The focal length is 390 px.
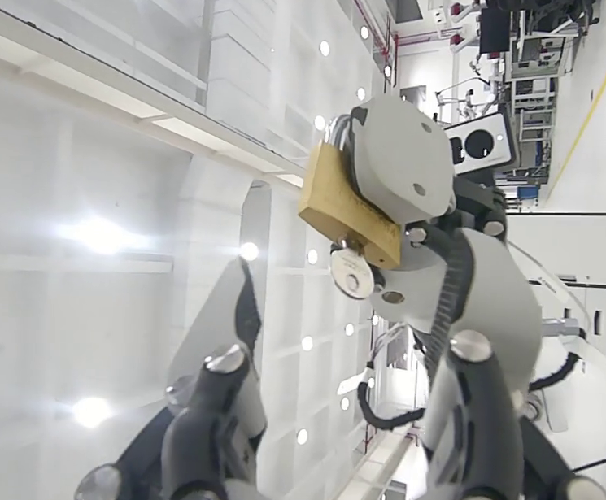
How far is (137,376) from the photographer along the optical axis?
366.5 cm

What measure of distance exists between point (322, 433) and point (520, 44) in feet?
18.959

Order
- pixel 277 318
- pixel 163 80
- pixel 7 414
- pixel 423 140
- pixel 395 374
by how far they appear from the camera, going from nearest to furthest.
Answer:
pixel 423 140, pixel 7 414, pixel 163 80, pixel 277 318, pixel 395 374

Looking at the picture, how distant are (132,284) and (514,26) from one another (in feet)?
16.100

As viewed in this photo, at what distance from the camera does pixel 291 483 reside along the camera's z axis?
525.0 centimetres

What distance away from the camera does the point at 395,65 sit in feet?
21.315

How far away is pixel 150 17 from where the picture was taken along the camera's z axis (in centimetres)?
372.6

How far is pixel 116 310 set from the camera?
3515 millimetres

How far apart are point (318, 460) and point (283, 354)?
192.4 centimetres

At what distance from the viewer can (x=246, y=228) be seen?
461.3 centimetres

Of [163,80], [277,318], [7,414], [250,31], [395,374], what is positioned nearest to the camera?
[7,414]

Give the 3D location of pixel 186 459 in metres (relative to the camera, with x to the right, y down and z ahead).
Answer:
(-0.021, 0.039, 0.070)

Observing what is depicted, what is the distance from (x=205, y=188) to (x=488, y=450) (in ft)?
13.662

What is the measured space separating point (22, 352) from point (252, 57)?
359.4 cm

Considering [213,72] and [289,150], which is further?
[289,150]

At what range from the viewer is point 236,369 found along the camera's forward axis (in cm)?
9.1

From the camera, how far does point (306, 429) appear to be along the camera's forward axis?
5529mm

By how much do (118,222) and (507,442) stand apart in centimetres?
385.9

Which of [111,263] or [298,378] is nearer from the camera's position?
[111,263]

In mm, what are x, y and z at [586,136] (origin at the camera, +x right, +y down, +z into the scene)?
(2859, -1141, 3702)

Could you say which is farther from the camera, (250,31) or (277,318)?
(277,318)

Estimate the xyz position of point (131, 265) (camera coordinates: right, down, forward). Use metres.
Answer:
(-1.559, 0.140, 3.626)

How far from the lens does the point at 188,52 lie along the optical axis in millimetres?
4078
